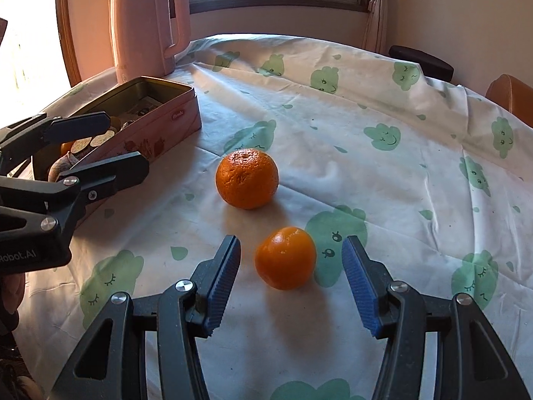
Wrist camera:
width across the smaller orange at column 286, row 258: 35 millimeters.
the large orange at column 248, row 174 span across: 44 millimeters.
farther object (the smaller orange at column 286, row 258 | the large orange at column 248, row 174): The large orange.
